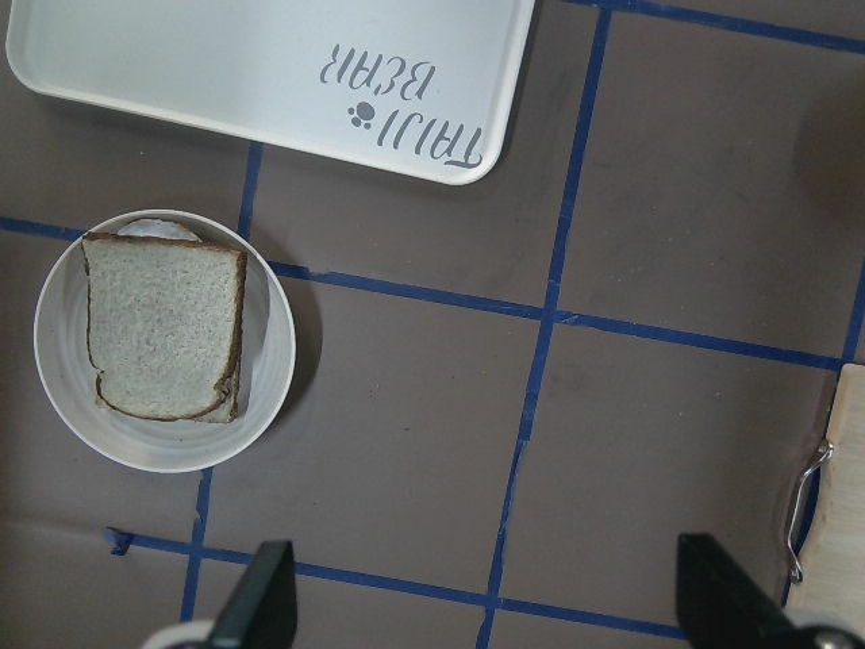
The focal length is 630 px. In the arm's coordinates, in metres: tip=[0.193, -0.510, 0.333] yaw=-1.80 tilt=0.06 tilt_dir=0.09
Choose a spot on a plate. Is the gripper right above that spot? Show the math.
Plate: pixel (166, 446)
Where the gripper would land: (460, 383)
Gap right in the image ≈ -0.235 m
Gap up in the image ≈ -0.048 m
Image right, in the arm's axes = (cos(yaw), sin(yaw)) = (cos(-1.80), sin(-1.80)) = (-0.227, -0.974)
Image up, in the arm's axes = (-sin(yaw), cos(yaw)) = (0.974, -0.227)
Move = gap right × image right + gap up × image up = -0.235 × (-0.227, -0.974) + (-0.048) × (0.974, -0.227) = (0.007, 0.240) m
Goal = tip + move = (0.193, -0.510) + (0.007, 0.240) = (0.200, -0.270) m
Length of the move = √(0.007² + 0.240²) = 0.240 m
Lined up (within 0.02 m)? 0.240 ≥ 0.02, so no
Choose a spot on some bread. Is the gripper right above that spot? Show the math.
Bread: pixel (164, 296)
Where the gripper would land: (460, 383)
Gap right in the image ≈ -0.215 m
Gap up in the image ≈ 0.071 m
Image right, in the arm's axes = (cos(yaw), sin(yaw)) = (cos(-1.80), sin(-1.80)) = (-0.227, -0.974)
Image up, in the arm's axes = (-sin(yaw), cos(yaw)) = (0.974, -0.227)
Move = gap right × image right + gap up × image up = -0.215 × (-0.227, -0.974) + 0.071 × (0.974, -0.227) = (0.118, 0.193) m
Goal = tip + move = (0.193, -0.510) + (0.118, 0.193) = (0.311, -0.317) m
Length of the move = √(0.118² + 0.193²) = 0.226 m
Lined up (within 0.02 m)? 0.226 ≥ 0.02, so no
